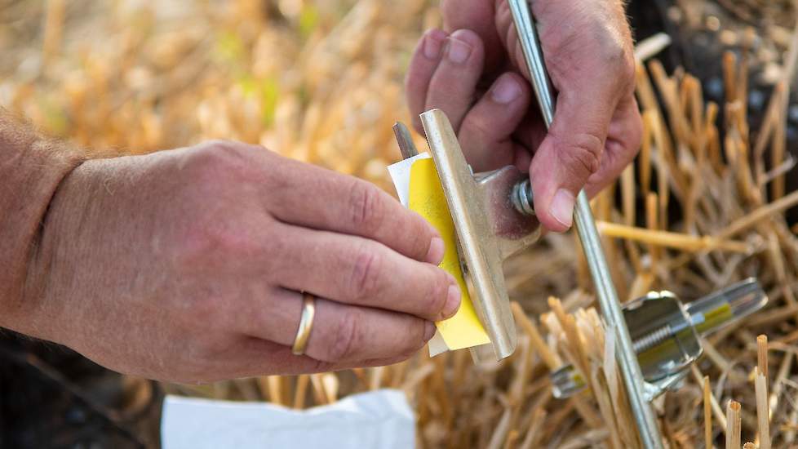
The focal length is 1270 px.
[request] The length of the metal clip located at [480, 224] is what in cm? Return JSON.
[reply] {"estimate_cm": 8.5}
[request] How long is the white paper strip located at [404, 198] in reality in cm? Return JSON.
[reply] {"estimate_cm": 6.6}
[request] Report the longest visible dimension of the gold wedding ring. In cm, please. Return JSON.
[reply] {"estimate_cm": 1.9}
